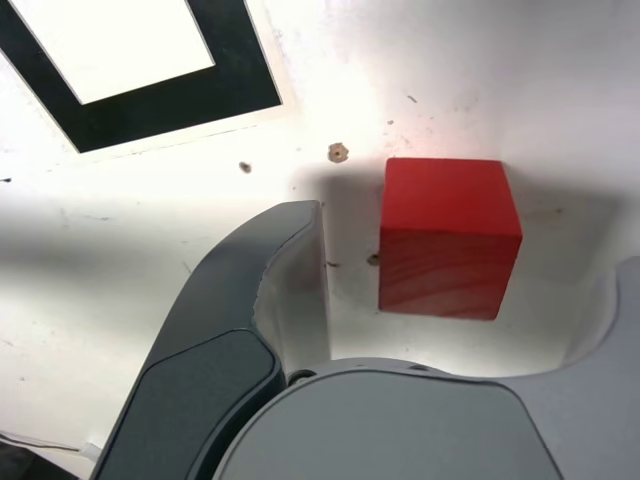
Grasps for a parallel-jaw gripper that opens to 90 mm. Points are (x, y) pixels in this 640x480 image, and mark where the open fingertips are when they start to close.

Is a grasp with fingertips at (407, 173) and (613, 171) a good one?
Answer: No

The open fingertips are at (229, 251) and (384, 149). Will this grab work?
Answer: No

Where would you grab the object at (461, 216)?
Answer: [[353, 215], [529, 222]]

